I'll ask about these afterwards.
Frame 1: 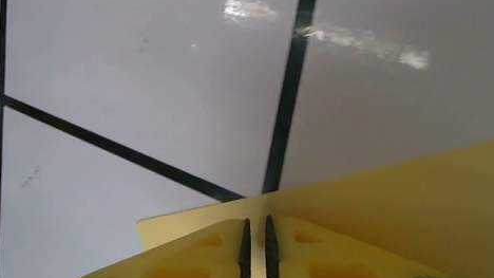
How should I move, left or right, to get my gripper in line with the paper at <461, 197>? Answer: Right.
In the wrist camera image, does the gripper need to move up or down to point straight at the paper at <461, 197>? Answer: Up.
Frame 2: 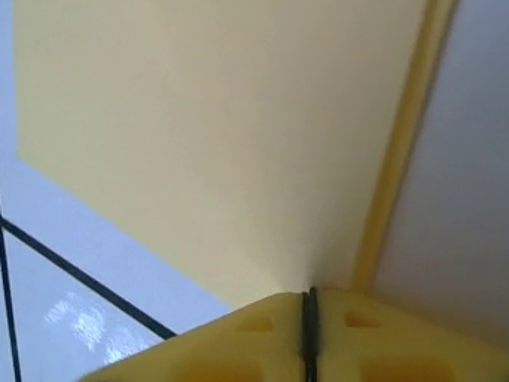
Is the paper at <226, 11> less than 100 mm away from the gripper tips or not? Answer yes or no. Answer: Yes.
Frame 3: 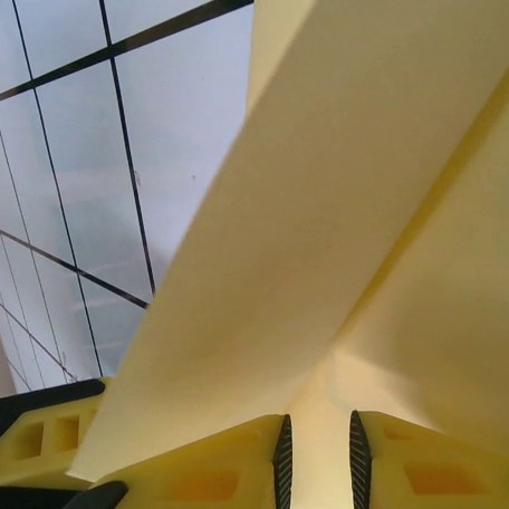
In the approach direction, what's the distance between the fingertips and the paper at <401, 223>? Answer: 8 mm.
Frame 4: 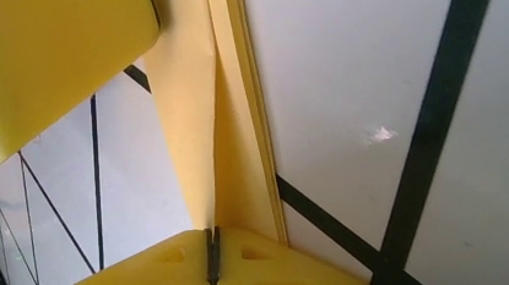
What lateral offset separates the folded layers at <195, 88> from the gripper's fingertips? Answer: Left 4 mm.
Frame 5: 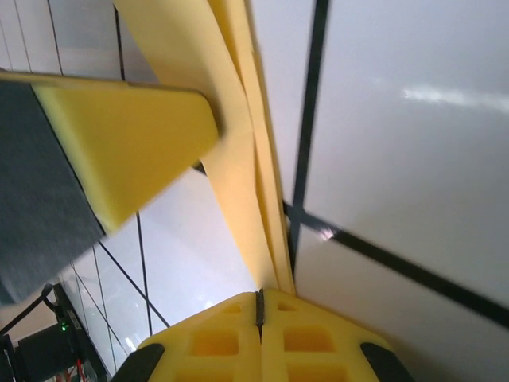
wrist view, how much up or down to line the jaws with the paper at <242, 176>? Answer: Up 38 mm.
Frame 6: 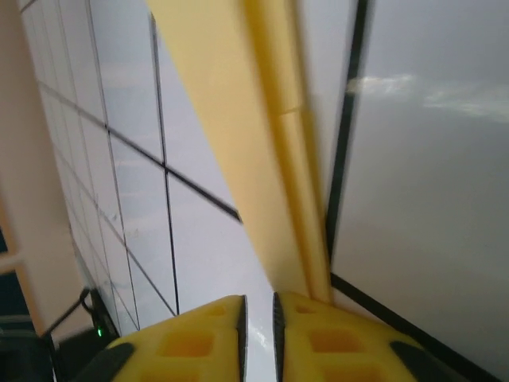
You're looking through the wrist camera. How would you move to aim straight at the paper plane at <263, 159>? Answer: Right 0 mm, up 43 mm.
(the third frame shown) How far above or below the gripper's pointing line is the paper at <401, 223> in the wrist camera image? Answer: Up 44 mm.
